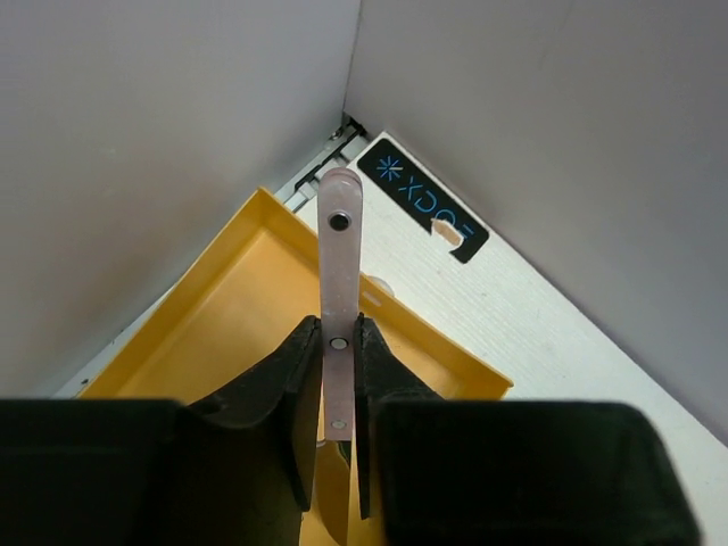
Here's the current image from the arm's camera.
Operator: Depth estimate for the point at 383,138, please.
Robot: Estimated at 34.5 centimetres.
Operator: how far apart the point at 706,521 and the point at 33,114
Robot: Roughly 18.4 centimetres in a straight line.
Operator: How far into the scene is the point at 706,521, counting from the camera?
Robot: I'd estimate 2.9 centimetres.
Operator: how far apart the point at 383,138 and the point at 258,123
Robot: 11.2 centimetres or so.
